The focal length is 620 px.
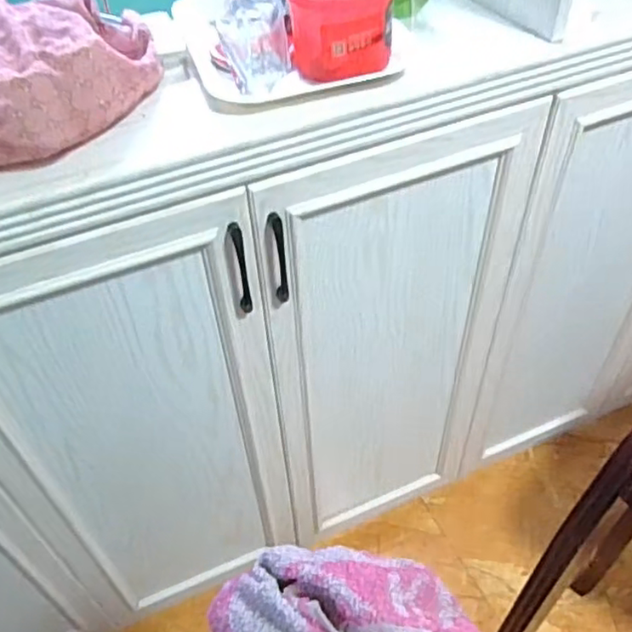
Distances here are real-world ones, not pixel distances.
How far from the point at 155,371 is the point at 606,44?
2.229 feet

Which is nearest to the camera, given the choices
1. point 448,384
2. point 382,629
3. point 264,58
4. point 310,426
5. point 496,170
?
point 382,629

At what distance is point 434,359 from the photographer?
1047mm

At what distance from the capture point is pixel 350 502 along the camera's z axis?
49.54 inches

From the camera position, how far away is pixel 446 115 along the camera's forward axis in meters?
0.731

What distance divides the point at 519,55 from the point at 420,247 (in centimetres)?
25.3

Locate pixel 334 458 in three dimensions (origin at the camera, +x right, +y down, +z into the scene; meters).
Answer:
(0.033, 0.263, 1.113)

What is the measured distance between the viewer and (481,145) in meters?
0.786

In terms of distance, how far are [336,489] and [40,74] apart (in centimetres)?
87.9

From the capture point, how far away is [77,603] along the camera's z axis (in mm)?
1122

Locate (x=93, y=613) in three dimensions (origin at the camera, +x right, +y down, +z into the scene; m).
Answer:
(-0.435, 0.583, 1.153)

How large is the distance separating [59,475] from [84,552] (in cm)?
24.8

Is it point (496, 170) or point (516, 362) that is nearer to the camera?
point (496, 170)

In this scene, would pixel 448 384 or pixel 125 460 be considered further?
pixel 448 384

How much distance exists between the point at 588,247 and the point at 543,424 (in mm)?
501

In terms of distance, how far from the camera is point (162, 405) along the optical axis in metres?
0.847

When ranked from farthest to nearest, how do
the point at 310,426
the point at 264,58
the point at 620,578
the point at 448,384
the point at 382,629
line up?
1. the point at 620,578
2. the point at 448,384
3. the point at 310,426
4. the point at 264,58
5. the point at 382,629

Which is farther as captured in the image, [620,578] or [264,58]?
[620,578]

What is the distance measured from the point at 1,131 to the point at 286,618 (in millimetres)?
490

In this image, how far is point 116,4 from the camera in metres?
2.154

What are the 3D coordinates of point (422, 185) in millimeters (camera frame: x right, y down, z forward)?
(131, -160, 791)

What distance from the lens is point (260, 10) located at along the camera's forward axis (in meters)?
0.714

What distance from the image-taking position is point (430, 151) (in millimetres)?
759
